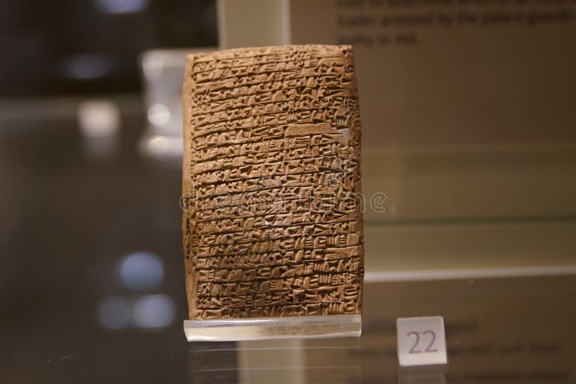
how far is the clay tablet at (271, 183) from the acrylic display stand at (274, 328) in real life
(Unit: mm) 60 mm
what is distance between the point at (428, 269) and the white label card at (421, 341)
(Unit: mm) 97 mm
Camera-to-clay tablet at (271, 183) range? (Unit: mm) 398 mm
Along the viewing direction, how far away is the white label card at (421, 341)? (Unit: mm) 393 mm
How far do you reckon the point at (462, 132) is from the point at (243, 186)? (Unit: mm) 155 mm
Would you say the point at (243, 186) sits under 200 mm away from the camera? Answer yes or no. no
Judging by depth only, is the point at (462, 132) nearer to the viewer than the acrylic display stand at (274, 328)? Answer yes or no. no
Which of the point at (257, 166) or the point at (428, 269) is the shorter distance from the camera? the point at (257, 166)
